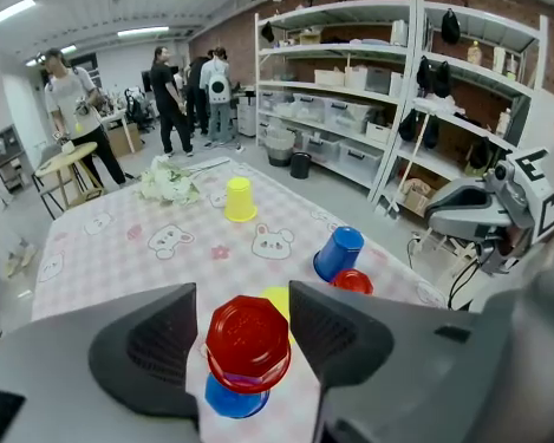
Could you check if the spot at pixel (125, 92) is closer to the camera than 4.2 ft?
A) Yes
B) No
B
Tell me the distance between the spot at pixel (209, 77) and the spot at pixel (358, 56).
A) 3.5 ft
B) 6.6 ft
B
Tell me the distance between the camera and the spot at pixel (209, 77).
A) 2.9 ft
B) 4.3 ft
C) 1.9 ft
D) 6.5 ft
D
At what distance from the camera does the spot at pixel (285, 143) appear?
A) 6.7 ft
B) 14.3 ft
A
